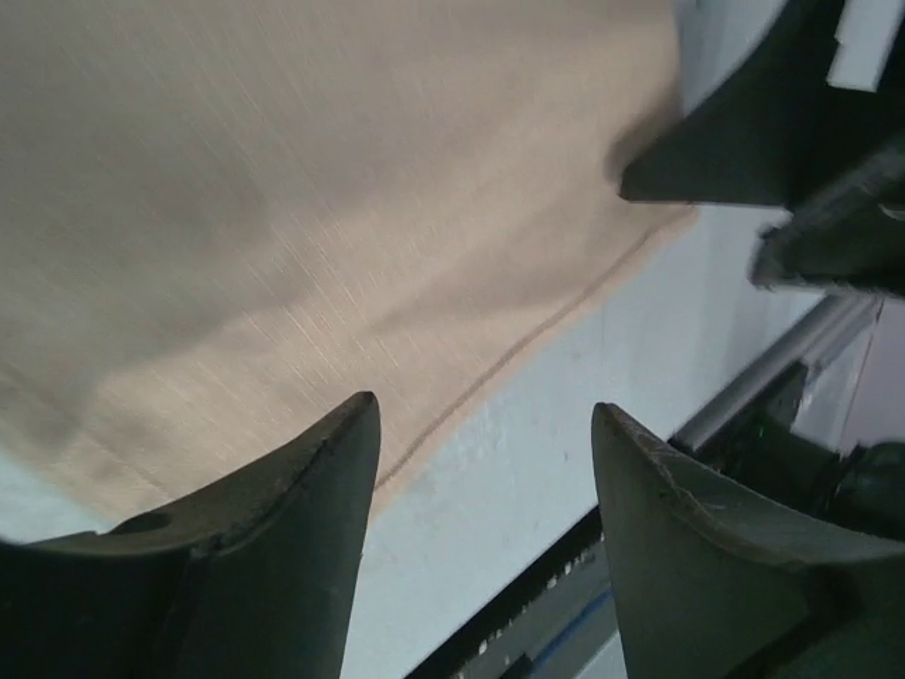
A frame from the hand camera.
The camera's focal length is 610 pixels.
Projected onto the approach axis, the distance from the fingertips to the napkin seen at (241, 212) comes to 3.9 centimeters.
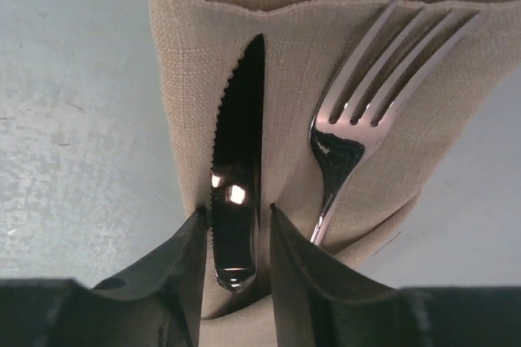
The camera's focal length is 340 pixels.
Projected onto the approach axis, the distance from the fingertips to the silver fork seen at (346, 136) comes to 1.2 centimeters.
